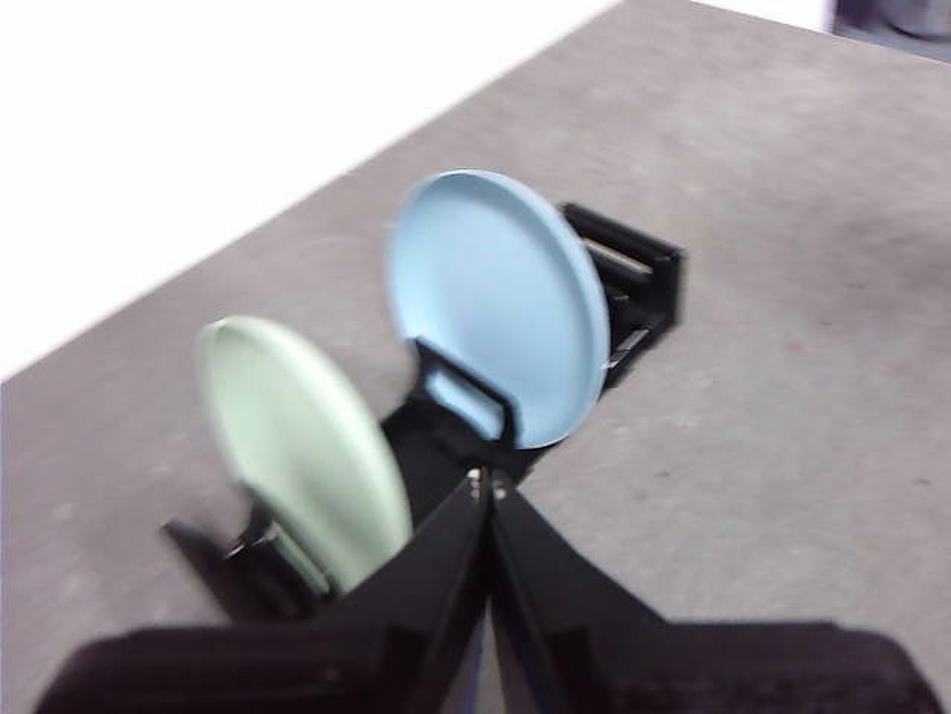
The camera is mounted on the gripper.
1. Using the green plate at (299, 435) as the origin, is the blue plate at (494, 278) up or down along the image's vertical axis?
Up.
2. one word, left or right: which side of the green plate at (299, 435) is the blue plate at (494, 278) on in the picture?
Right.
3. Does the blue plate at (494, 278) come in wider than 0.4m? True or false?
False.
